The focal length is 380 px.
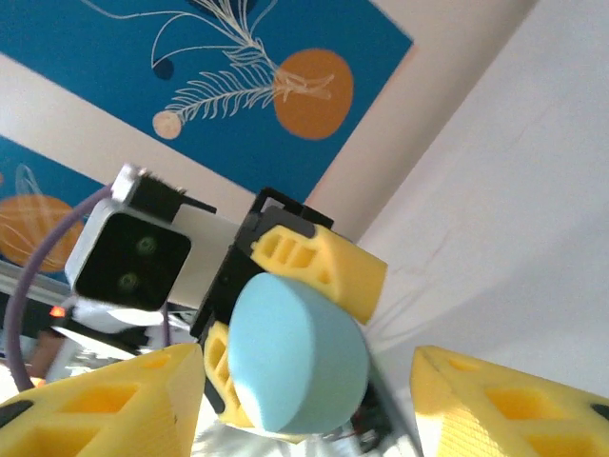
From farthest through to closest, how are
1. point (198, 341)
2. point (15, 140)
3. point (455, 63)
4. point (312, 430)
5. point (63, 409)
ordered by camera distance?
point (455, 63)
point (15, 140)
point (198, 341)
point (312, 430)
point (63, 409)

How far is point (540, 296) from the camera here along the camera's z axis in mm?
430

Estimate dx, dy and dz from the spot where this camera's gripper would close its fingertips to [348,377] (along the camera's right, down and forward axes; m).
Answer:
(0.011, 0.007, 0.008)

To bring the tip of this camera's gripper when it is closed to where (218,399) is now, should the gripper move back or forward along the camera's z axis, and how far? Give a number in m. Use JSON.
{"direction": "forward", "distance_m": 0.053}

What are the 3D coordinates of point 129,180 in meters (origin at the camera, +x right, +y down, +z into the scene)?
(-0.082, -0.023, 0.177)

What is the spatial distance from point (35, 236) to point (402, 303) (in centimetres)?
68.2

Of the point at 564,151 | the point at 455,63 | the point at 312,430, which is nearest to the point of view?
the point at 312,430

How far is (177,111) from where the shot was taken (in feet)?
2.18

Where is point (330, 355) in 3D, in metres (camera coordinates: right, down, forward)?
(0.008, 0.034, 0.100)

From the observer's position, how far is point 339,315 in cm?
11.2

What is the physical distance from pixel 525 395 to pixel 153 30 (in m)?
0.70

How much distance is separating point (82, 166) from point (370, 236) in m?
0.56

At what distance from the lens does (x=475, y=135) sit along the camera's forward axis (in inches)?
25.29

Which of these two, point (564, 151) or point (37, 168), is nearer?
point (564, 151)

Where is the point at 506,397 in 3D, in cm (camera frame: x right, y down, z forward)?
(3.9, 3.2, 7.0)

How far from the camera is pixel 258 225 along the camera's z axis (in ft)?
0.57

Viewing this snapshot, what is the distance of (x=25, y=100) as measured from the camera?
1.983 feet

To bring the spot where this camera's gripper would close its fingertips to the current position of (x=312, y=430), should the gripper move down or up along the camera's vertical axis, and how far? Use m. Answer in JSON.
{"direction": "down", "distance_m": 0.021}

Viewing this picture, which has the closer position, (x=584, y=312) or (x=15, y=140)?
(x=584, y=312)

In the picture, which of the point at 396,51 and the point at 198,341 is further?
the point at 396,51

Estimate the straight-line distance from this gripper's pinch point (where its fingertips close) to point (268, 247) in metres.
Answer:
0.08

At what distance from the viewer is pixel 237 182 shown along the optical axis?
2.434 feet

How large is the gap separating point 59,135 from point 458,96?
0.76 metres

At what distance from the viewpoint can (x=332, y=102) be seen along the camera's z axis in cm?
71.8

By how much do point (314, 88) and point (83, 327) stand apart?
54.0 cm

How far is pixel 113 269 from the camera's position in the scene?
0.16 m

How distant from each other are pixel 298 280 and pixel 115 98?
0.64m
